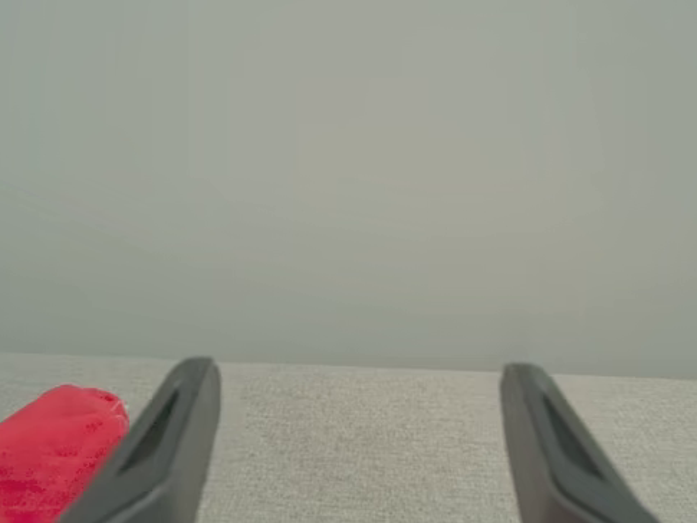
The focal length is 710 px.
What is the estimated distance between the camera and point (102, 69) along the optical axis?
1.959ft

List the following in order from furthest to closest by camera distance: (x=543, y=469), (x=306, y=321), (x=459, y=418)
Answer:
(x=306, y=321) → (x=459, y=418) → (x=543, y=469)

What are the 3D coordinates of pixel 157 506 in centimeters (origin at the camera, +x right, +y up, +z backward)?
(-2.3, -2.9, -8.1)

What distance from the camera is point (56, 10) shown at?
0.583 meters

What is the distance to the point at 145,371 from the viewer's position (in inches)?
17.70

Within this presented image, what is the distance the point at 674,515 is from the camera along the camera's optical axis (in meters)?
0.322

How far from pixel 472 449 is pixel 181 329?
39.0 centimetres

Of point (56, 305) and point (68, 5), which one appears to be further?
point (56, 305)

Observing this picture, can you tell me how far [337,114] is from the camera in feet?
1.916

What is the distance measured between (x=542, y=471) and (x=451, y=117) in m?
0.509

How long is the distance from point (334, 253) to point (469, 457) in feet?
0.986

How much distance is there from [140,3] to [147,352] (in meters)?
0.324

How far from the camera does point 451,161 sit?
58.6 cm

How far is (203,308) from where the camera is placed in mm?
671

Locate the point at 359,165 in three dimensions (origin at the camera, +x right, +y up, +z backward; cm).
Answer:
(0.9, 7.8, -59.7)

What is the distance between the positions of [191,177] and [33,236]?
17.6 centimetres

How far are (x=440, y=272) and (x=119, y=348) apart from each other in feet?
1.081

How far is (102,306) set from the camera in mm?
687

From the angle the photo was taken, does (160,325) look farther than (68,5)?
Yes

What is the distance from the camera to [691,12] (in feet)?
1.705

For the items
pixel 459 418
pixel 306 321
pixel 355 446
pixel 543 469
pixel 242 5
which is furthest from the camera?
pixel 306 321

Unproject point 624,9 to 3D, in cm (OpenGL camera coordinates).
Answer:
(19.9, 18.1, -52.5)

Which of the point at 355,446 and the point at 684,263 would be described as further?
the point at 684,263
